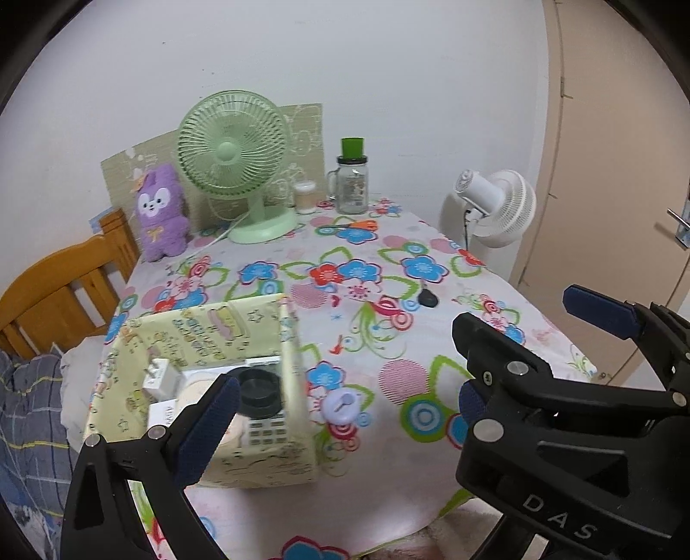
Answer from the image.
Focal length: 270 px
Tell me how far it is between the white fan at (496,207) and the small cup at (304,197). 0.593 m
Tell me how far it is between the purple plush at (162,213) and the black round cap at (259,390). 0.488 m
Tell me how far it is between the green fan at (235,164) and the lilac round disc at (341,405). 0.409 m
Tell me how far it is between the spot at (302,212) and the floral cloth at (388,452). 0.576 m
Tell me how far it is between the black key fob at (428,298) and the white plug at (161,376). 0.357 m
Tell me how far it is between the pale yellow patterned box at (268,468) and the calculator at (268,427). 0.073 m
